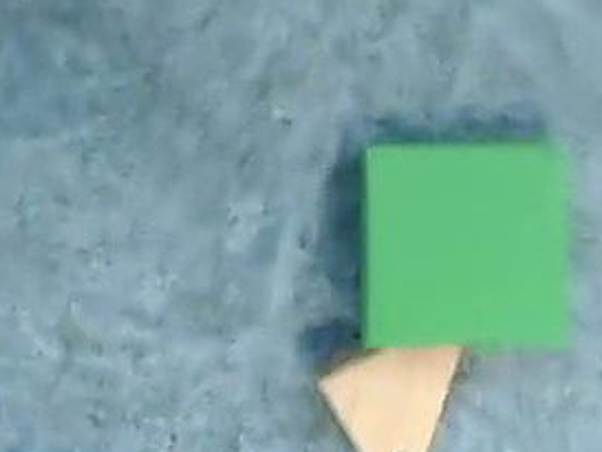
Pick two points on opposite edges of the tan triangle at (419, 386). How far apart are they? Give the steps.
Real size ~ 2.5 cm
Opposite edges: (346, 432), (460, 362)
Size in the image = sqrt((460 - 346)**2 + (432 - 362)**2) = 134 px
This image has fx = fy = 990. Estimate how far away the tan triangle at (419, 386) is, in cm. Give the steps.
Depth = focal length * real size / size in the image = 990 * 2.5 / 134 = 18.5 cm
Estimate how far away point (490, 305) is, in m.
0.17
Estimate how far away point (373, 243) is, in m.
0.17
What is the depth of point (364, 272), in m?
0.17
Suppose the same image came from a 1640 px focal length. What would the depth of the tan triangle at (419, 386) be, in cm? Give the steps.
Depth = focal length * real size / size in the image = 1640 * 2.5 / 134 = 30.6 cm
